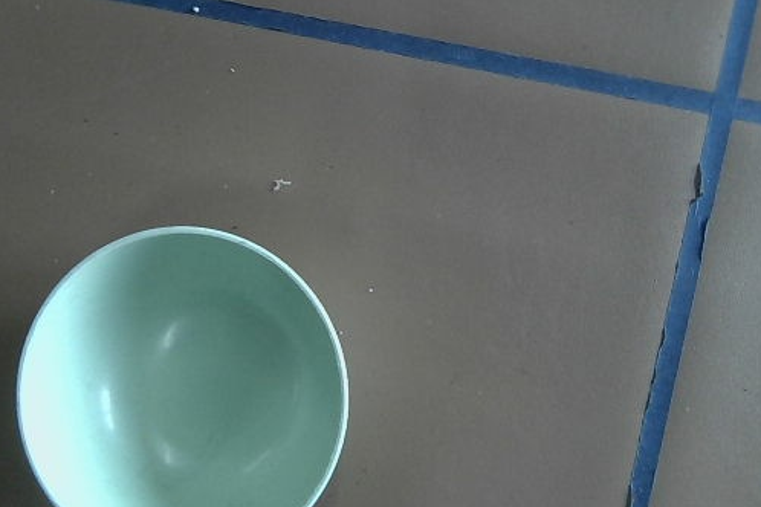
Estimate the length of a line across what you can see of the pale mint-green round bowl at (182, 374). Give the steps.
Real span ≈ 13.5 cm
Edges: (17, 397), (347, 397)
Span in pixels = 347 - 17 = 330 px
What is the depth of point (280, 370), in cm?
32.1
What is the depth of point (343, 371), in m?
0.277
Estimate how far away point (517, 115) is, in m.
0.330
